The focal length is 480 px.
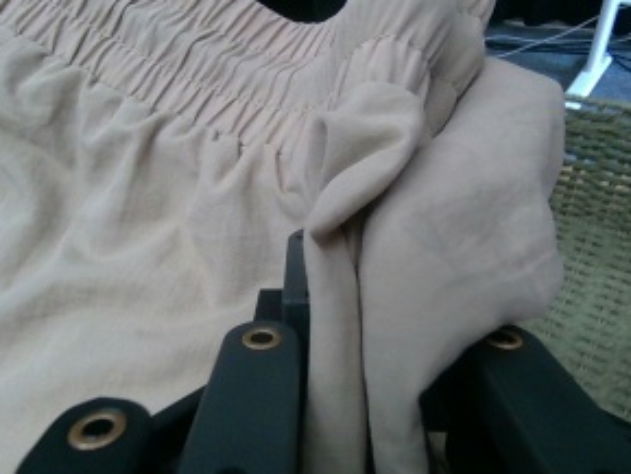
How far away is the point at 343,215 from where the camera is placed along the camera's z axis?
7.6 cm

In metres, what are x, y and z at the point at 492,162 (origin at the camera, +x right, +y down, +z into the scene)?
(0.028, -0.012, 0.075)

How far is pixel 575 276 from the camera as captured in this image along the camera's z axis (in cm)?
36.3

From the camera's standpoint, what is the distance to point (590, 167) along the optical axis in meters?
0.360

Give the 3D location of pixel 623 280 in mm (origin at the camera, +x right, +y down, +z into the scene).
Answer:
(229, 33, 355)

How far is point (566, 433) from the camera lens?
0.053 m

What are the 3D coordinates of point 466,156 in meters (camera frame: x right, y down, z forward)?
(0.024, -0.013, 0.075)

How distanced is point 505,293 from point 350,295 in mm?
23

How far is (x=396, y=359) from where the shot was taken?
68 millimetres

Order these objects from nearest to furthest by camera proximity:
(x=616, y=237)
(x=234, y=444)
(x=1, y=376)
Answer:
(x=234, y=444) → (x=1, y=376) → (x=616, y=237)

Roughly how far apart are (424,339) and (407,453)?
16 millimetres

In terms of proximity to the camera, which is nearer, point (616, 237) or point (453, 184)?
point (453, 184)

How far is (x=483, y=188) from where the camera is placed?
0.239 feet

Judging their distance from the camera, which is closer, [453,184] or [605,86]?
[453,184]

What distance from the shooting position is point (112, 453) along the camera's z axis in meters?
0.051

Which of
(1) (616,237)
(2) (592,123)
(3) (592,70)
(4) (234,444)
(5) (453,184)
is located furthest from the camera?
(3) (592,70)

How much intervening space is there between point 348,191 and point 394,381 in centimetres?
2.9

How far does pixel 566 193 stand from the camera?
389 millimetres

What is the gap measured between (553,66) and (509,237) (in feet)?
6.606

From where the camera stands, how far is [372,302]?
7.0 centimetres

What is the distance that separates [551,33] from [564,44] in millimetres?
91

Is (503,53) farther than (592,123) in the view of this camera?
Yes

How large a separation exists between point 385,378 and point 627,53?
7.084 feet
